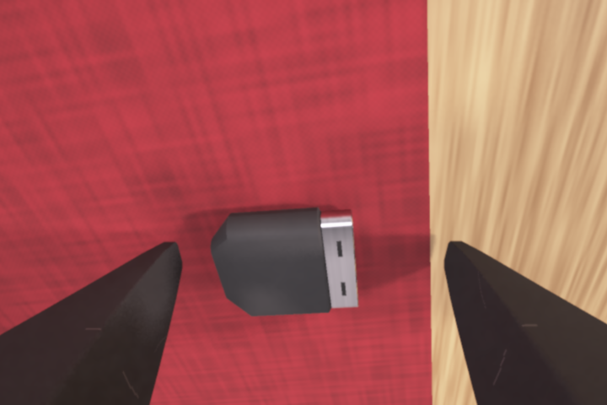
Can you see if point (x=166, y=238) is left of the fingertips? (yes/no) Yes.
Say whether the arm needs to shift left or right to align with point (x=110, y=210). Left.
Determine the left-right offset of point (x=5, y=91) from the fingertips. 2.7 inches left.
In the direction the fingers point, how far is point (x=110, y=210) ahead of the jaws? Approx. 0.2 inches.
